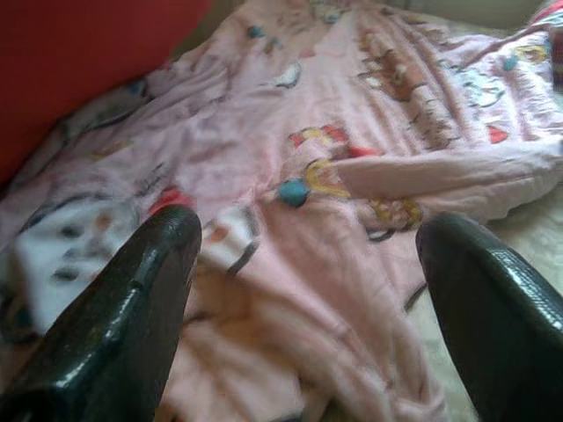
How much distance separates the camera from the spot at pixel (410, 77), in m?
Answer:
That's 0.82 m.
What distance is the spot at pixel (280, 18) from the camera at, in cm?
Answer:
Looks like 103 cm.
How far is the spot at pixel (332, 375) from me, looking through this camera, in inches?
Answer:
That's 13 in.
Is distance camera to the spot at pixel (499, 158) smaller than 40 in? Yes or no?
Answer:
Yes
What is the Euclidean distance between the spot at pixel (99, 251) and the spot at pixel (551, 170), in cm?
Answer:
That's roughly 70 cm.
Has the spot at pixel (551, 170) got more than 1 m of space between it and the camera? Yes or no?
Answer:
No
